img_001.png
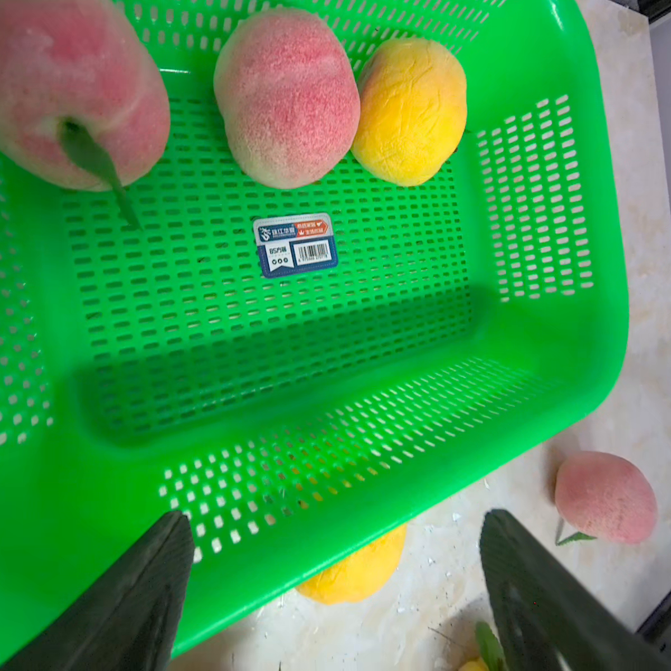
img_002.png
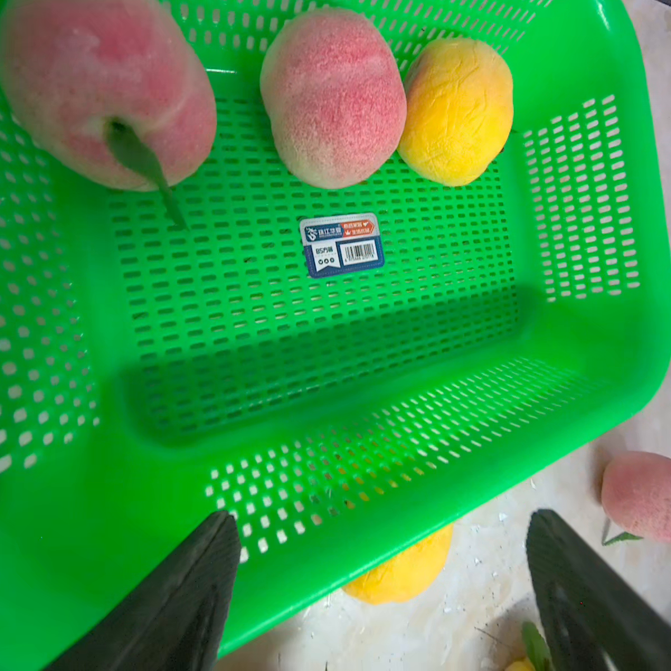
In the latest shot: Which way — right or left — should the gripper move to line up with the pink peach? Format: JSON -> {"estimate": "left"}
